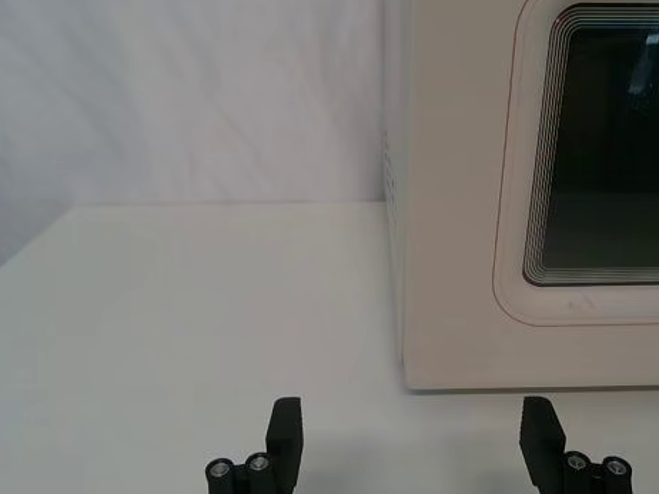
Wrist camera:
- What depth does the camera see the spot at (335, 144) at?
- 52.6 cm
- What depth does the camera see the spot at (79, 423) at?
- 30.9 cm
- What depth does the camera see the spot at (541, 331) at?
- 26.8 cm
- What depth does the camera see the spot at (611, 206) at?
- 24.0 cm
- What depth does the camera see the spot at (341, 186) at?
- 54.5 cm
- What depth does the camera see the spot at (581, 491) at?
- 13.8 cm
